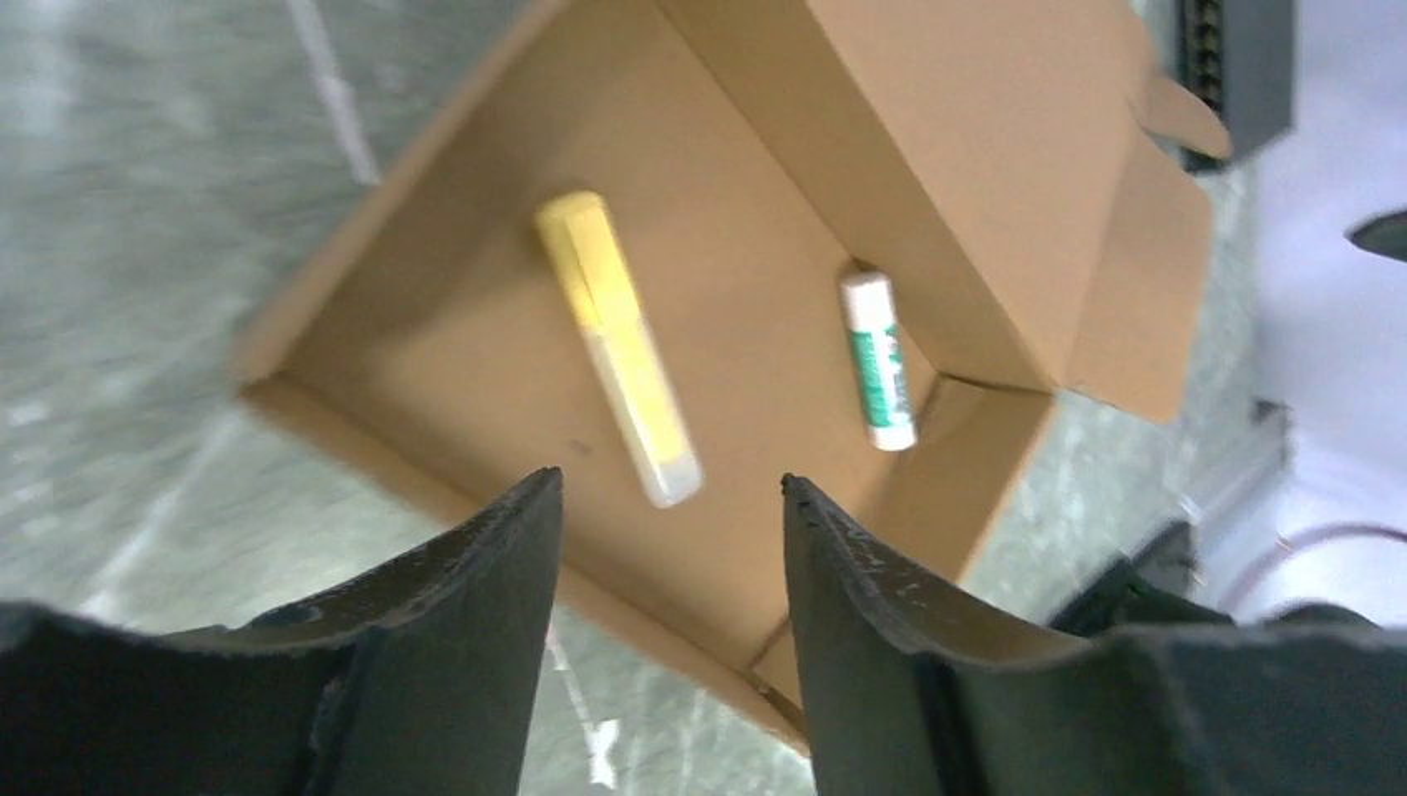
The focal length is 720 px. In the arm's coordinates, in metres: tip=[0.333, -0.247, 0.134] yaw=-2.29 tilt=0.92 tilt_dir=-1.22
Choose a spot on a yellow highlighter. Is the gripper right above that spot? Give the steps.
Yellow highlighter: pixel (573, 219)
Going straight down, the gripper lands at: (504, 418)
Gap right in the picture ≈ 0.017 m
Gap up in the picture ≈ 0.065 m
Picture right, in the arm's axes = (cos(yaw), sin(yaw)) = (cos(-2.29), sin(-2.29)) = (-0.659, -0.752)
Picture up, in the arm's axes = (-sin(yaw), cos(yaw)) = (0.752, -0.659)
Move = gap right × picture right + gap up × picture up = 0.017 × (-0.659, -0.752) + 0.065 × (0.752, -0.659) = (0.038, -0.056) m
New position = tip + move = (0.333, -0.247) + (0.038, -0.056) = (0.371, -0.303) m
Length of the move = √(0.038² + (-0.056)²) = 0.068 m
Lined up (within 0.02 m)? 0.068 ≥ 0.02, so no
